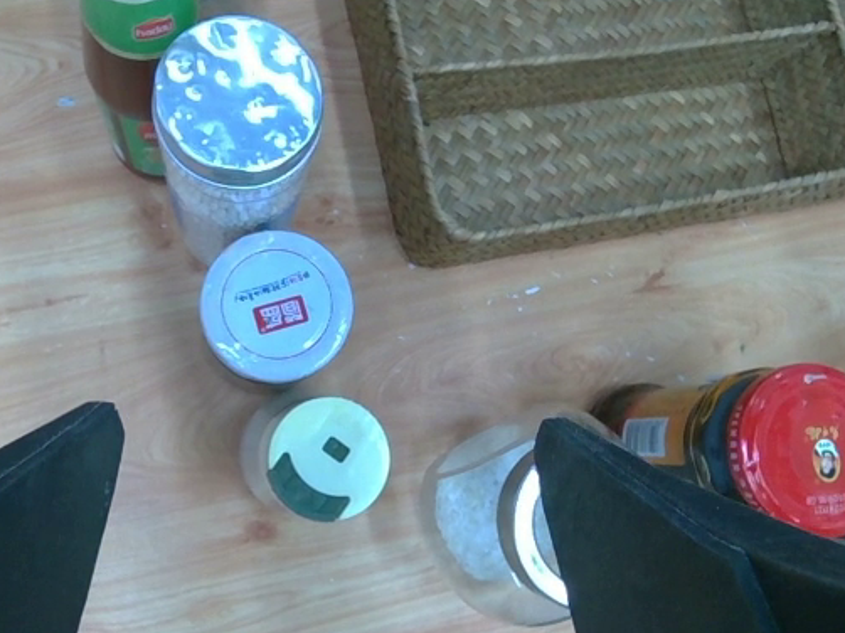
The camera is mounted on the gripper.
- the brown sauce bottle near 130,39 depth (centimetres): 25
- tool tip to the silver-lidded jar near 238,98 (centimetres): 14
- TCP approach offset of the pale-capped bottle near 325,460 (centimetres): 6
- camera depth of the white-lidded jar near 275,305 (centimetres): 29
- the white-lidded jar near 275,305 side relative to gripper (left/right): left
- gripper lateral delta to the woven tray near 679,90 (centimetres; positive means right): 21
